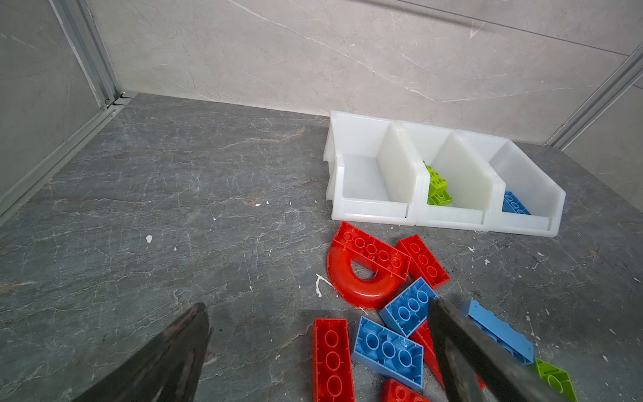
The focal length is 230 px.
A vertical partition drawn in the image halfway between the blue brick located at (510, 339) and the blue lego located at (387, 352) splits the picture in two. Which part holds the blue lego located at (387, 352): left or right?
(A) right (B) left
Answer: B
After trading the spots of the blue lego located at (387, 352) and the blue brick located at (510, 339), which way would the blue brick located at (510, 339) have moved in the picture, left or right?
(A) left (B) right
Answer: A
